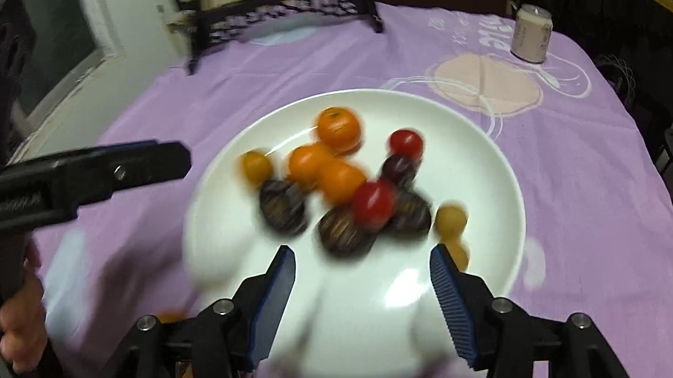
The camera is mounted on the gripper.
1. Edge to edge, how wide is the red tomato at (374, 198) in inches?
1.1 inches
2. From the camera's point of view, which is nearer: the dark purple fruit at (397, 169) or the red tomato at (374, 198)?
the red tomato
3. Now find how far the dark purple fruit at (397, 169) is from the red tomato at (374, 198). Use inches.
1.9 inches
